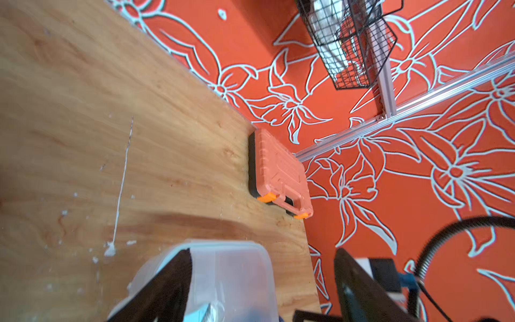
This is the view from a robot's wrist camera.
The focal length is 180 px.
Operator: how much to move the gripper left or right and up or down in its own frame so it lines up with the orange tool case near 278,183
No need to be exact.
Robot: 5 centimeters right; 18 centimeters down
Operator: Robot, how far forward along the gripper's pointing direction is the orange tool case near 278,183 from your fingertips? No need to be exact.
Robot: 32 centimeters
